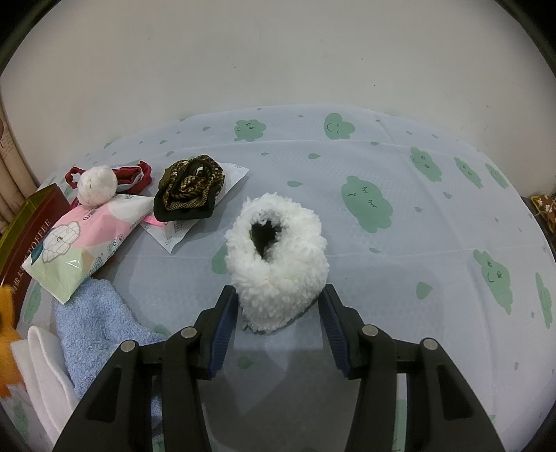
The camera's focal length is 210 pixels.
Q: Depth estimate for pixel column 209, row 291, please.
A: around 130 millimetres
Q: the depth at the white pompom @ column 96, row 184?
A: around 129 millimetres
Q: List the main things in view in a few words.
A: Scrunchies, pink packet, blue cloth, red box, gripper fingers
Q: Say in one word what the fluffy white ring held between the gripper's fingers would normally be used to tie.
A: Hair
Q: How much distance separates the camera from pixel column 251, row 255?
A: around 92 millimetres
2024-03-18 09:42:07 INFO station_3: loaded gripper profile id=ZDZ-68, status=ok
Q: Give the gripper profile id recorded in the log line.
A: ZDZ-68
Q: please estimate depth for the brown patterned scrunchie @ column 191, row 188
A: around 149 millimetres
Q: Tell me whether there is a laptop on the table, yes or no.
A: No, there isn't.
